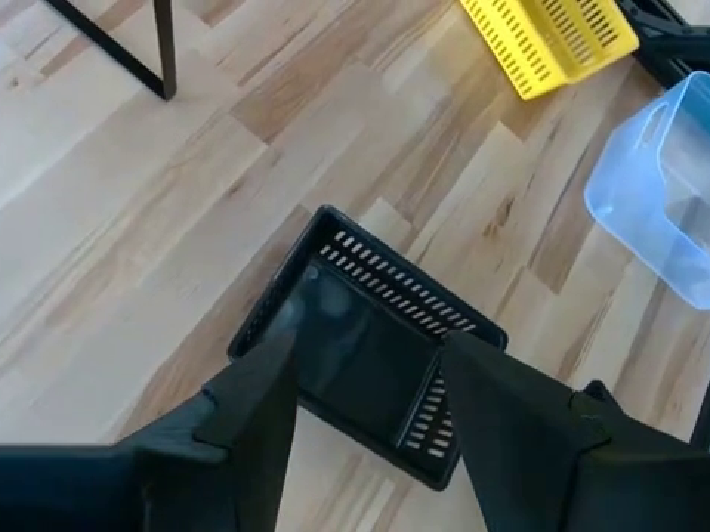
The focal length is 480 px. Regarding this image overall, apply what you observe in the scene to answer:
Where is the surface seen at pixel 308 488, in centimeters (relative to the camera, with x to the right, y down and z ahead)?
(-3.1, 14.6, 31.0)

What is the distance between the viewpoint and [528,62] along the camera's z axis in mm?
431

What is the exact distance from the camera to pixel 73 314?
28.2cm

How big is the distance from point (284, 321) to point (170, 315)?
75 mm

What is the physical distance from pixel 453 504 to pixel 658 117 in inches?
14.43

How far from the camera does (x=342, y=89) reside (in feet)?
1.27

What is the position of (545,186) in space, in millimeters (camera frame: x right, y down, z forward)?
(173, -72, 443)

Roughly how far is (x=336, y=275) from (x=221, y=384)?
0.27 m

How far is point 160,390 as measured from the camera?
0.954ft

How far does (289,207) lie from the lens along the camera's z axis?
348mm

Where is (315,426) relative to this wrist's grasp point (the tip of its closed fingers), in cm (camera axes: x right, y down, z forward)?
(-3.2, 8.8, 21.1)

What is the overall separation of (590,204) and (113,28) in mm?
425

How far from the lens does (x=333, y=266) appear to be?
346 millimetres

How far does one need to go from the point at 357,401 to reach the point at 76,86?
0.29 meters

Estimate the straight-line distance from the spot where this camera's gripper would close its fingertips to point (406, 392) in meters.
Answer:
0.25

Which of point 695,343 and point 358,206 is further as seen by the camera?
point 695,343

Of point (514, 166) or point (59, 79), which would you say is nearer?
point (59, 79)

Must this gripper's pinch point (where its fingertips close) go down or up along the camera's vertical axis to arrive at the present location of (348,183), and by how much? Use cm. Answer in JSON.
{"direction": "up", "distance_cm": 8.3}

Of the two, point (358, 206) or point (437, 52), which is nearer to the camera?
point (358, 206)

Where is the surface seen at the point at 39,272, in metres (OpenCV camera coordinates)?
(-0.191, 0.004, 0.280)

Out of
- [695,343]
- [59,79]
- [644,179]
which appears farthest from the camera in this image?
[695,343]

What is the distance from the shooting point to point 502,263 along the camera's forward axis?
0.41m

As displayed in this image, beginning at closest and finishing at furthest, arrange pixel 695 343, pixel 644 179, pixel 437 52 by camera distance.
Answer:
pixel 644 179, pixel 437 52, pixel 695 343

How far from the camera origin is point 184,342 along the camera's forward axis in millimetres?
302

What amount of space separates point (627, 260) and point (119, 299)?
439mm

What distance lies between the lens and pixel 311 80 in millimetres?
378

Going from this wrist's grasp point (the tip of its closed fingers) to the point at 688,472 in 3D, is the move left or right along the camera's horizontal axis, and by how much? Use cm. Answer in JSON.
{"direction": "right", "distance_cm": 2.5}
